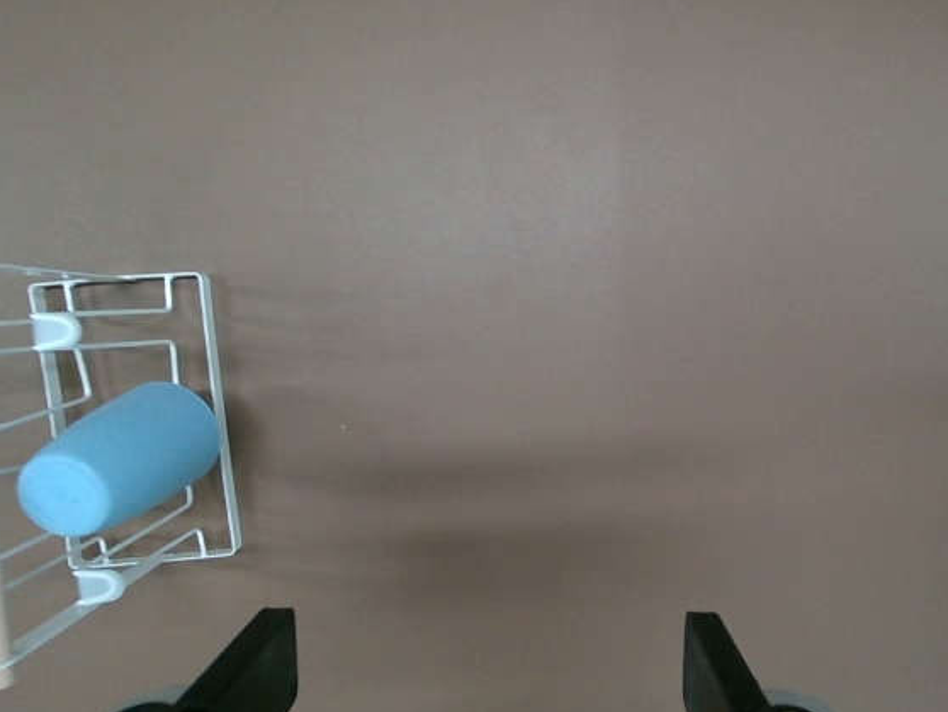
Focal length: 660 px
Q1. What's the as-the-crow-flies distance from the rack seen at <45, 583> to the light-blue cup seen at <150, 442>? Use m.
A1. 0.241 metres

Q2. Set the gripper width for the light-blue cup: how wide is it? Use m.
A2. 0.068 metres

